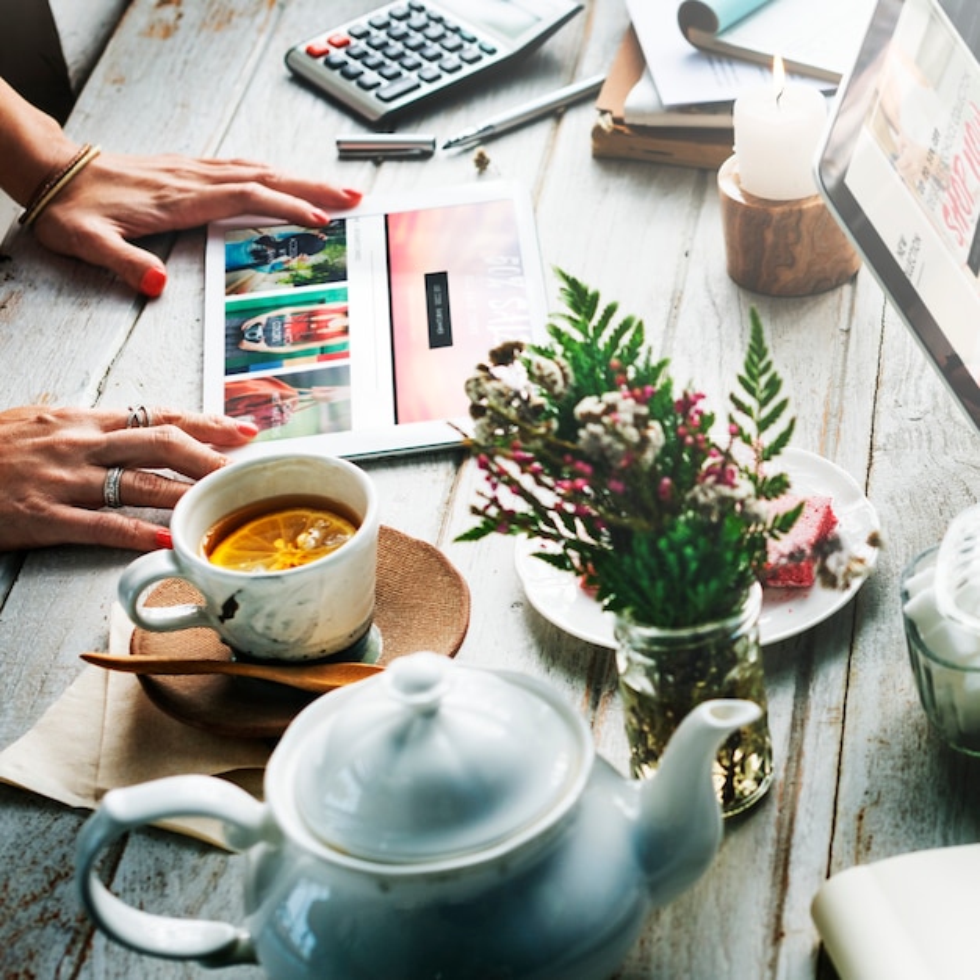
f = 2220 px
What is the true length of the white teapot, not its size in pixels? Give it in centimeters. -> 23.0
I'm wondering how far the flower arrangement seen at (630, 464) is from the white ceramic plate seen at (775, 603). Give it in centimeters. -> 20.5
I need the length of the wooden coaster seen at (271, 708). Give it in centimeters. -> 15.1
